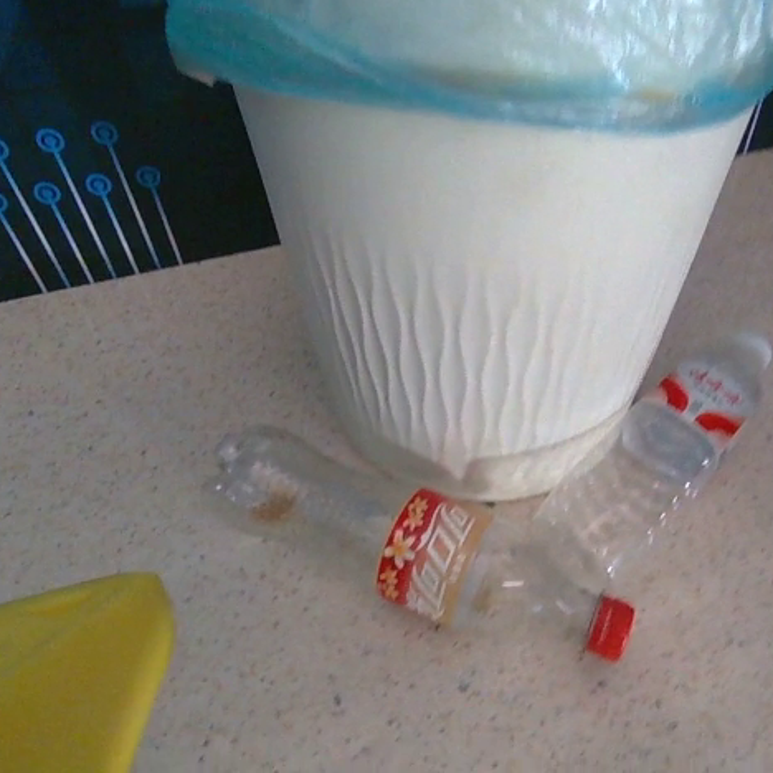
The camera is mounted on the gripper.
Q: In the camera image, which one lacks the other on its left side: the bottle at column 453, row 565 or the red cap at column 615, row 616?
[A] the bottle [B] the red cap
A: [A] the bottle
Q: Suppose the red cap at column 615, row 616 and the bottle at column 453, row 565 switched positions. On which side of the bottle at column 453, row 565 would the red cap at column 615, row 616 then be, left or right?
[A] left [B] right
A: [A] left
